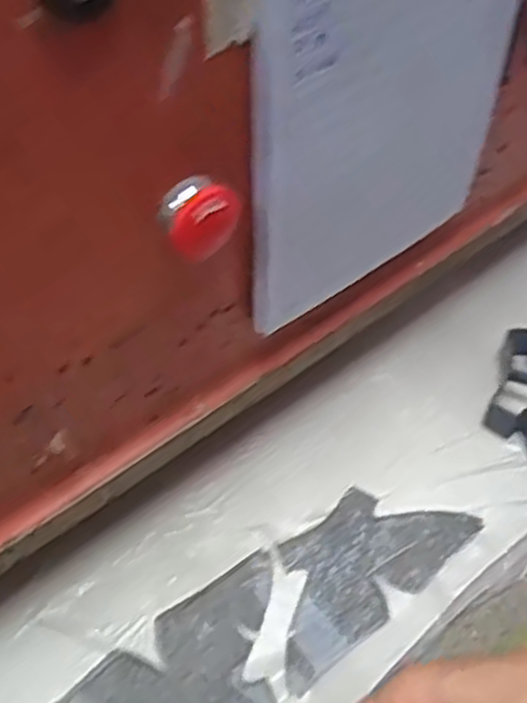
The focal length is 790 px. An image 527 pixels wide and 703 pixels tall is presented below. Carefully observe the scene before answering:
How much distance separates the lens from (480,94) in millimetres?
486

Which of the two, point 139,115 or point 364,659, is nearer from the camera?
point 139,115

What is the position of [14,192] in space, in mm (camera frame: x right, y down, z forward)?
(-98, -63, 327)

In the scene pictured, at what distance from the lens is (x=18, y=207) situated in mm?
336

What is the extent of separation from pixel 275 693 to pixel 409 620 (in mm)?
100

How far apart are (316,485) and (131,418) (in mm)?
175

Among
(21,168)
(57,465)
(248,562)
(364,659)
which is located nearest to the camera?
(21,168)

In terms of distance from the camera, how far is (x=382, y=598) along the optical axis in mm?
541

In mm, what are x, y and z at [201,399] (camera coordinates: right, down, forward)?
(-39, 32, 507)

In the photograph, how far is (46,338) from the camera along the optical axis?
0.391 m

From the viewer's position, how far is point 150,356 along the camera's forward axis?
45.3cm

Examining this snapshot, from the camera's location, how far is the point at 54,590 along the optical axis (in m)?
0.538

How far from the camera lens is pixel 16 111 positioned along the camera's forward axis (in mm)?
301

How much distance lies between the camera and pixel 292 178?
41.1cm

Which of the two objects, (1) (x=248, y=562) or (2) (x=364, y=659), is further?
(1) (x=248, y=562)

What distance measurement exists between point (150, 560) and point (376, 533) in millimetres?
164

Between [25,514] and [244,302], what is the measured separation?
17.7cm

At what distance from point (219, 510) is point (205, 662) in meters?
0.107

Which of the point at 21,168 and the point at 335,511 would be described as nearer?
the point at 21,168

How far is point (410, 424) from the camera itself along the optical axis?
643 millimetres

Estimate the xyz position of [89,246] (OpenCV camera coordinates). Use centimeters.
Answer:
(-8.1, -4.8, 38.0)

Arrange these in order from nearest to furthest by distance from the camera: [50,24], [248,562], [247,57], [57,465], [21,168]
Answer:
[50,24]
[21,168]
[247,57]
[57,465]
[248,562]
